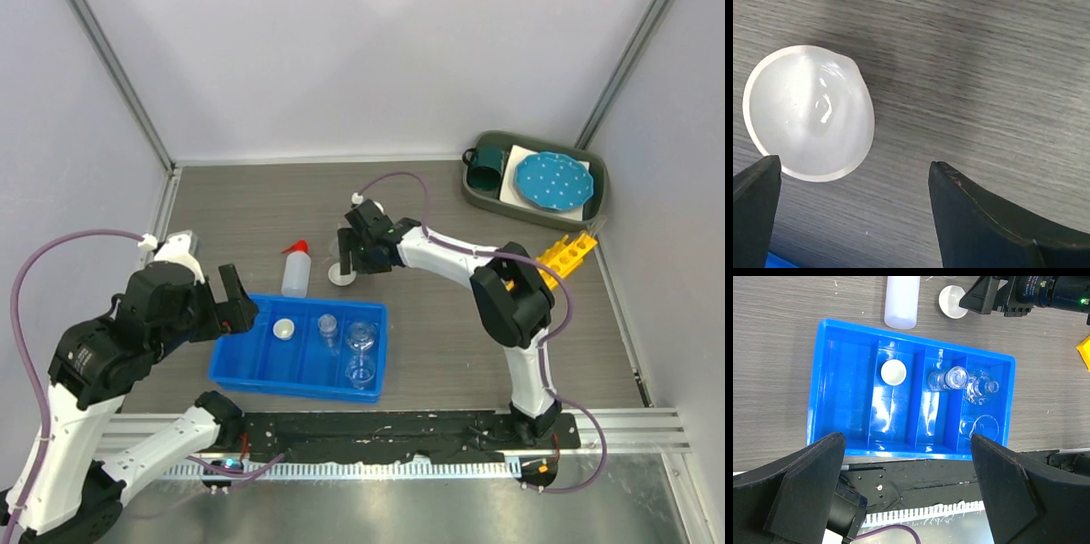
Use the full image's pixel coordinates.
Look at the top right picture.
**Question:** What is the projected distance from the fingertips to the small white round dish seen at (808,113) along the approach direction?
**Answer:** 3.3 centimeters.

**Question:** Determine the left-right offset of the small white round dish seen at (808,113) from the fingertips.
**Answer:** Left by 2.2 centimeters.

